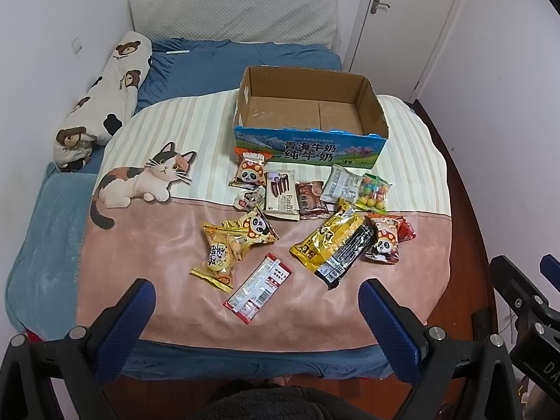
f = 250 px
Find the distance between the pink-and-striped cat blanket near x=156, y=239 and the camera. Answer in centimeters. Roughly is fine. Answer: Maybe 49 centimeters.
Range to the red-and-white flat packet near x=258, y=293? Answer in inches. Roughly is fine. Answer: The camera is 19 inches from the red-and-white flat packet near x=258, y=293.
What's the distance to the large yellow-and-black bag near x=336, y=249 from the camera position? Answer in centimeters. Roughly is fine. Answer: 50 centimeters.
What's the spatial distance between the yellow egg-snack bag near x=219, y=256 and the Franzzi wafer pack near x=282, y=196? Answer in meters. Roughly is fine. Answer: Roughly 0.19 meters.
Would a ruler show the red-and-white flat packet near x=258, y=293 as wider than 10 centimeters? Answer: no
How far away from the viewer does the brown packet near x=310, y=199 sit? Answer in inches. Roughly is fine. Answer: It's 21 inches away.
